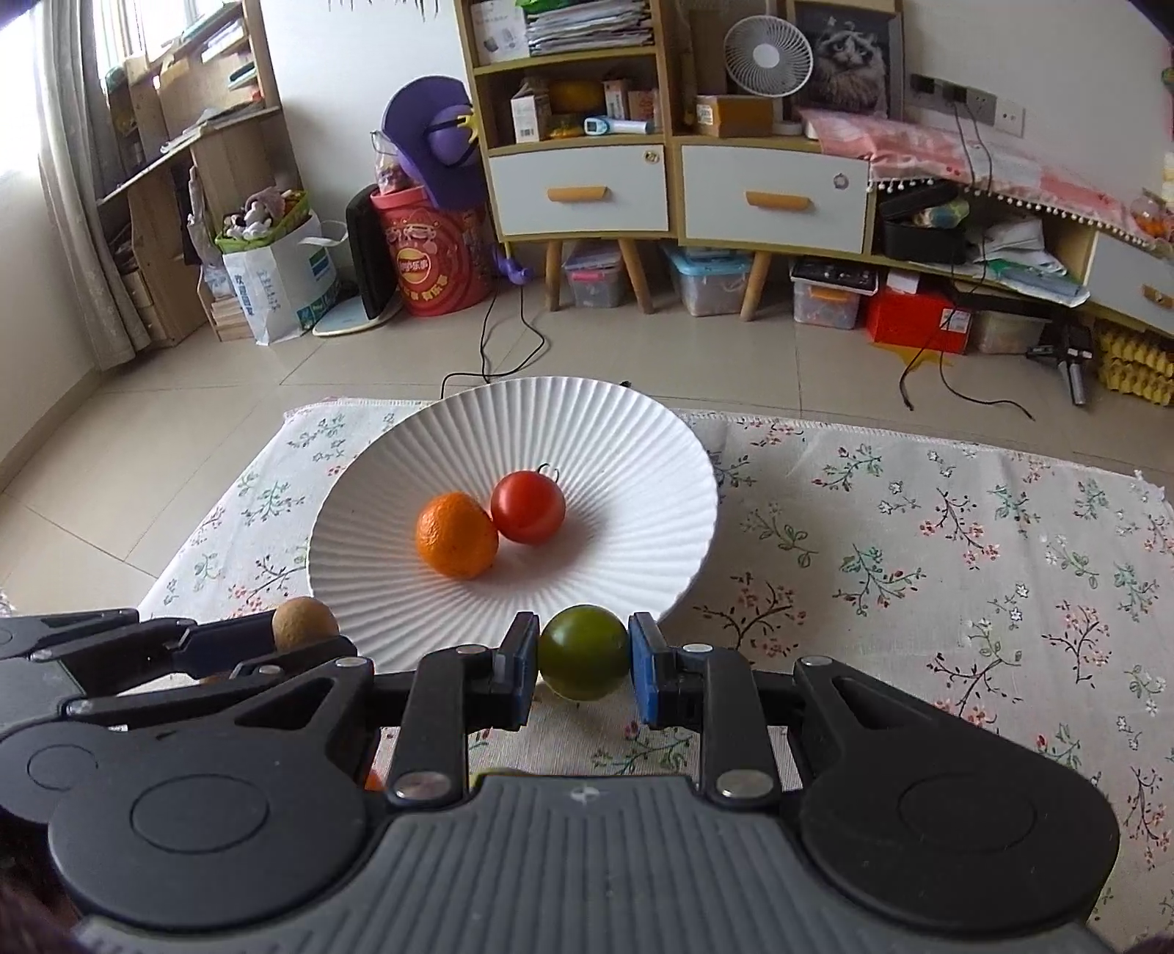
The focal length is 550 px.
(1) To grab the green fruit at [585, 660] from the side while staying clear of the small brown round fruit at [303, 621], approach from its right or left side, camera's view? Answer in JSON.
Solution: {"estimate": "right"}
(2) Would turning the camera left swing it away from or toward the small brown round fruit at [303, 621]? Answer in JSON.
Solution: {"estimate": "toward"}
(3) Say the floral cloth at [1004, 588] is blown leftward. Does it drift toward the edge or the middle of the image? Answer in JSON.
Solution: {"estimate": "the middle"}
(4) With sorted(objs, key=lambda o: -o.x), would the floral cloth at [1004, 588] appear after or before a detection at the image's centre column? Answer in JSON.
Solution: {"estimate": "before"}
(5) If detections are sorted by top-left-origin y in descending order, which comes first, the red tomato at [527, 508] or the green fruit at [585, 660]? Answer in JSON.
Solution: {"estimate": "the green fruit"}
